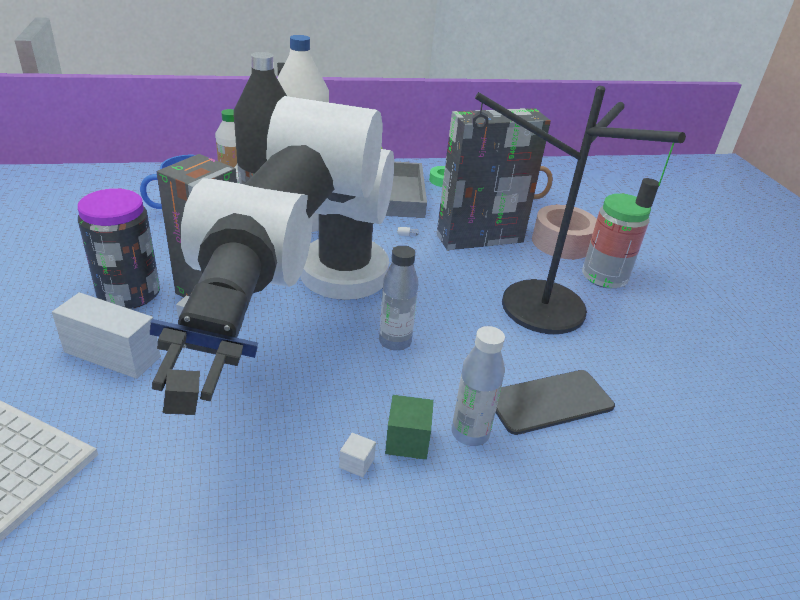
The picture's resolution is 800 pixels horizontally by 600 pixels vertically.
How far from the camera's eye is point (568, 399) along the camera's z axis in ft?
2.694

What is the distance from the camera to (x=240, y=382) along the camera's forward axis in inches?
31.96

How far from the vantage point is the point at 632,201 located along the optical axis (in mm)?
999

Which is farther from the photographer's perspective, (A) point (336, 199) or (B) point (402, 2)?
(B) point (402, 2)

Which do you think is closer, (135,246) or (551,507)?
(551,507)

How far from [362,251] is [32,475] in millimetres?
504

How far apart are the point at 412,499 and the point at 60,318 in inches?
18.88

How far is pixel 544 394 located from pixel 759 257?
2.004ft

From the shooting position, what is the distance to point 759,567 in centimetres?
65.7

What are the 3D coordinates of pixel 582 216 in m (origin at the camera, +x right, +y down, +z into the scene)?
(0.324, -0.148, 1.148)

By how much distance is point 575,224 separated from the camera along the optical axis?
116.5 centimetres

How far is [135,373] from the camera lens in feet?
2.613

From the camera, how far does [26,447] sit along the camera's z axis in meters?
0.685

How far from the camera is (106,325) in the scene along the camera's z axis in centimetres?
77.7

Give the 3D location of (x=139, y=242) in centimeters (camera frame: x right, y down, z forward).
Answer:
(-34.7, -7.7, 86.3)

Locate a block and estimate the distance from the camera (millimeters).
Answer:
(357, 454), 696 millimeters

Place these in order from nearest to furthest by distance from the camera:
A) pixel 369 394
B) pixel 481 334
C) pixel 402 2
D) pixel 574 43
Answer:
pixel 481 334 → pixel 369 394 → pixel 574 43 → pixel 402 2

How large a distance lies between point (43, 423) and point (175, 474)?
164mm
